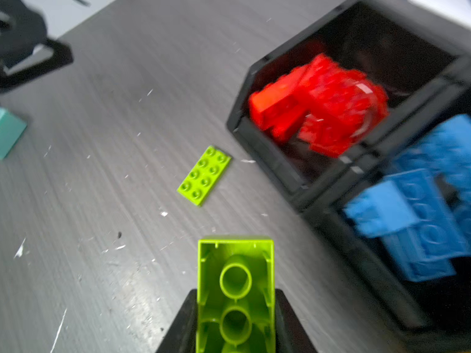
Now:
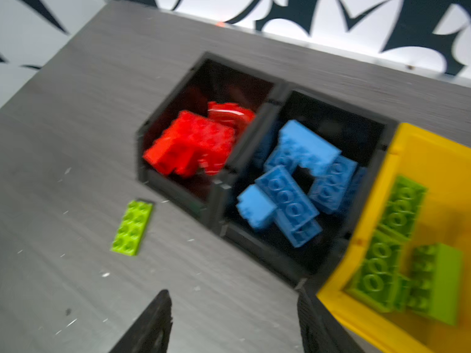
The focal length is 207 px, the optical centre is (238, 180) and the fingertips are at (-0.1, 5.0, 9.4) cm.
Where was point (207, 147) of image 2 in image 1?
[332, 113]
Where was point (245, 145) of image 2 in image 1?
[401, 125]
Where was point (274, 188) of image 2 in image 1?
[408, 196]
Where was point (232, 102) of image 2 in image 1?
[359, 71]
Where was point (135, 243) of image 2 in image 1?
[203, 193]
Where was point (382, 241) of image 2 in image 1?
out of view
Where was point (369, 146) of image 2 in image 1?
out of view
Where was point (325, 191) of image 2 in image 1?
out of view
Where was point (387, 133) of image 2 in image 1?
out of view
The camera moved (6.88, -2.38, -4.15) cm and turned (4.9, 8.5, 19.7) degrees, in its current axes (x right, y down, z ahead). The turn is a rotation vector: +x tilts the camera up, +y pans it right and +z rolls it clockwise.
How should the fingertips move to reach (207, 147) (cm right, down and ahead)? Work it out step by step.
In image 1: (332, 113)
Lens distortion: small
Without the rotation = (332, 113) rotated by (-4.9, -8.5, -19.7) degrees = (273, 114)
Parallax in x = 273 - 207 = 66 px
Pixels from centre = 273 - 238 = 35 px
Depth = (focal length · move right - pixels from centre · move ahead) / parallax = (207 · 6.88 - 35 · (-4.15)) / 66 = (1424.16 - (-145.25)) / 66 = 1569.41 / 66 = 23.8 cm
Right of the camera ≈ -3.5 cm
Down from the camera ≈ -3.5 cm
From the fingertips = (right, down, depth) - fingertips = (-3.5, -3.5, 23.8) - (-0.1, 5.0, 9.4) = (-3.4, -8.5, 14.4) cm
Is that point where the fingertips would close? no
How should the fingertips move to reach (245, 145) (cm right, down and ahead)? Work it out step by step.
In image 1: (401, 125)
Lens distortion: small
Without the rotation = (401, 125) rotated by (-4.9, -8.5, -19.7) degrees = (332, 107)
Parallax in x = 332 - 245 = 87 px
Pixels from centre = 332 - 238 = 94 px
Depth = (focal length · move right - pixels from centre · move ahead) / parallax = (207 · 6.88 - 94 · (-4.15)) / 87 = (1424.16 - (-390.1)) / 87 = 1814.26 / 87 = 20.9 cm
Right of the camera ≈ 0.8 cm
Down from the camera ≈ -3.3 cm
From the fingertips = (right, down, depth) - fingertips = (0.8, -3.3, 20.9) - (-0.1, 5.0, 9.4) = (0.9, -8.3, 11.5) cm
Is that point where the fingertips would close? no
